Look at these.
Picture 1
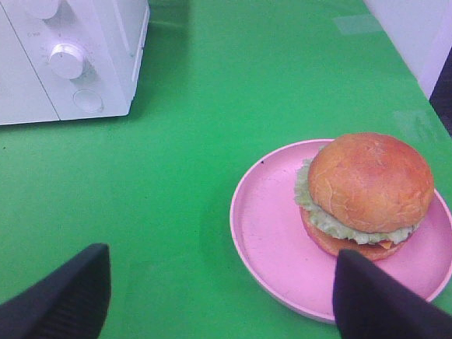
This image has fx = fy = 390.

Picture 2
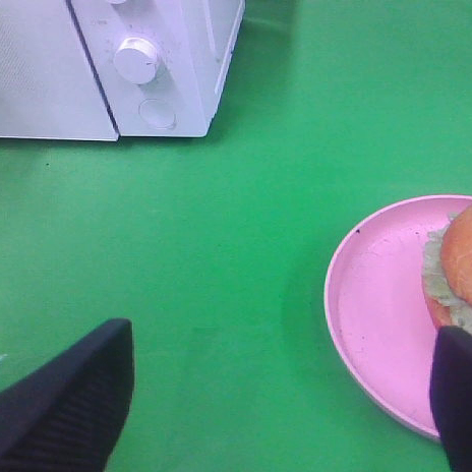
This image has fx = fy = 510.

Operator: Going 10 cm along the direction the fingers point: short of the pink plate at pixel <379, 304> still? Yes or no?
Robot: Yes.
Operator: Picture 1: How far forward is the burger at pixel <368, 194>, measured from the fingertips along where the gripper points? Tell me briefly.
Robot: Approximately 17.9 cm.
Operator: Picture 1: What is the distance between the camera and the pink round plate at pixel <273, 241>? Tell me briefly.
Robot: Estimated at 38.7 cm.
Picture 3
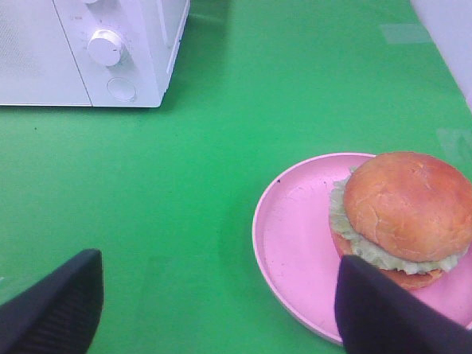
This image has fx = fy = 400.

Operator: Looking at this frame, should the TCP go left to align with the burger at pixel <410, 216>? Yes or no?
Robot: No.
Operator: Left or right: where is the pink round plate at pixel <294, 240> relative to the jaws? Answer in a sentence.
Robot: I'm going with right.
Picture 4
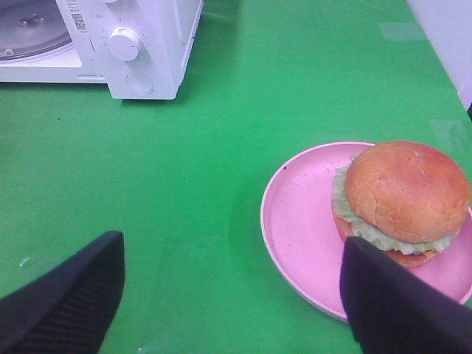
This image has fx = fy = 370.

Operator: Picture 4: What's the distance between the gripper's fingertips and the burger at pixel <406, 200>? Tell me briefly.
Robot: Estimated at 23.2 cm.
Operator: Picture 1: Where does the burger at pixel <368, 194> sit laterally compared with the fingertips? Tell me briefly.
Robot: Best guess: 11.6 cm right.
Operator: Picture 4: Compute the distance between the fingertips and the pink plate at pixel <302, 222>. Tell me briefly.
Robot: 28.8 cm, roughly.
